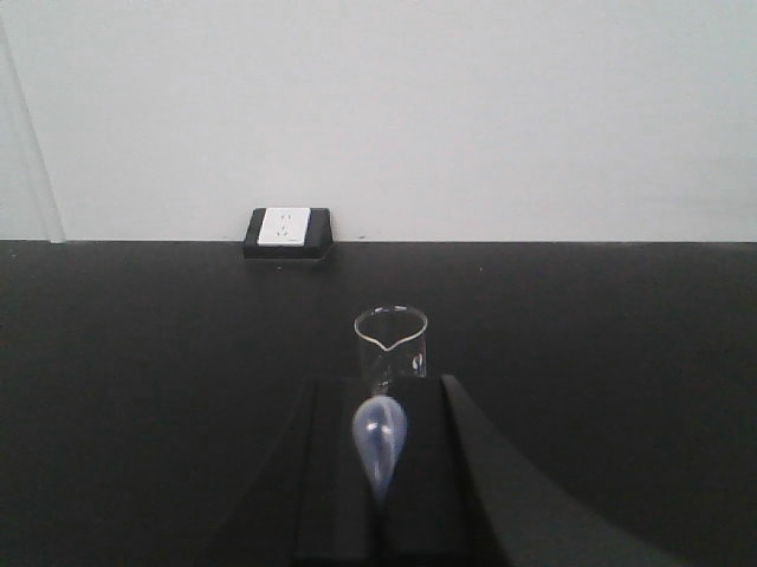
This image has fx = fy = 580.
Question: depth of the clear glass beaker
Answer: 620 millimeters

